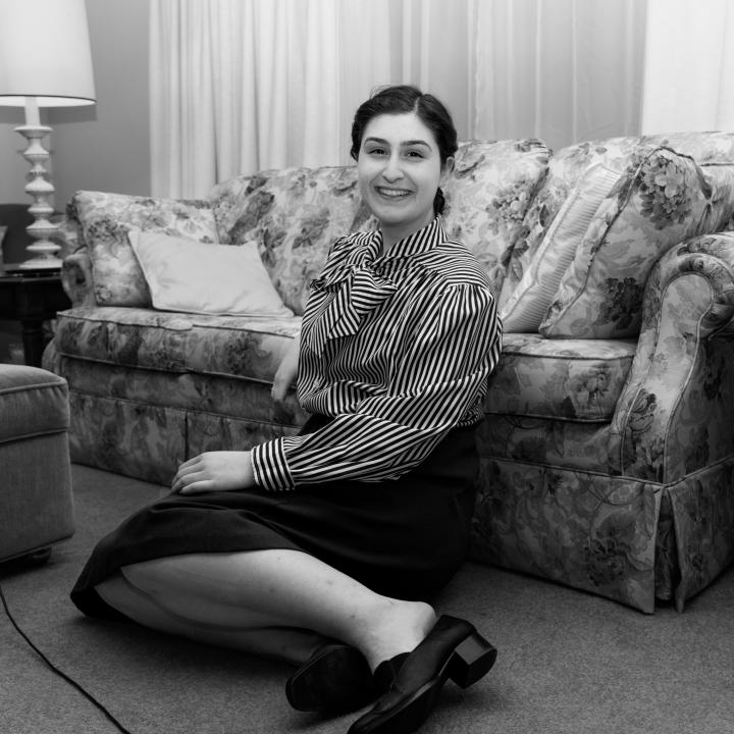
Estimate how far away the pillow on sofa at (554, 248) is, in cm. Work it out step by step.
Edge pixels: (609, 167), (511, 333)
Physical size ≈ 40.3 cm
Apparent size = √((609 - 511)² + (333 - 167)²) = 193 px
Focal length ≈ 970 px
Depth = focal length × physical size / apparent size = 970 × 40.3 / 193 = 202.5 cm
